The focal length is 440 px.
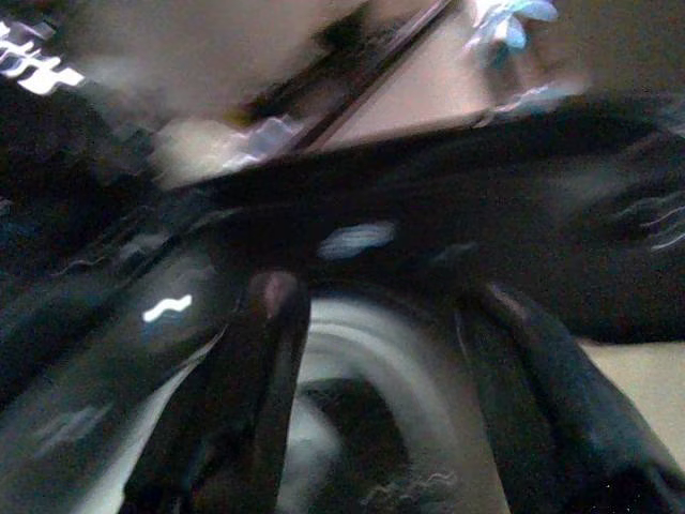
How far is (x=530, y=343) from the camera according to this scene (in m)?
0.072

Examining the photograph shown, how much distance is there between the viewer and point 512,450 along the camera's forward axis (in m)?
0.074

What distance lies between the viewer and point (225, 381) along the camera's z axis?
2.61 inches

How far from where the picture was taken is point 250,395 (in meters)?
0.065

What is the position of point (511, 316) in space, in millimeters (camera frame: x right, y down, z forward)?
(30, 11, 79)

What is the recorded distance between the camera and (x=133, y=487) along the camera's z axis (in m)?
0.061

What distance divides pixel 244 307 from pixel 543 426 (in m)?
0.053

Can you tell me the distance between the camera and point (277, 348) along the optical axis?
0.074 m

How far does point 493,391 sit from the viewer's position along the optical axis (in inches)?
3.19

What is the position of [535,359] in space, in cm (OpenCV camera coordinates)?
(3.0, 1.6, 6.9)

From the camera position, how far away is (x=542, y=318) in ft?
0.254

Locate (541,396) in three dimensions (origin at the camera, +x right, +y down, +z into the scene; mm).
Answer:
(29, 21, 66)

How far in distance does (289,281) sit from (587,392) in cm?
5.8

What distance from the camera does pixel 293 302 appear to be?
8.8cm

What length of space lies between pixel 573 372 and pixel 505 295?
23mm
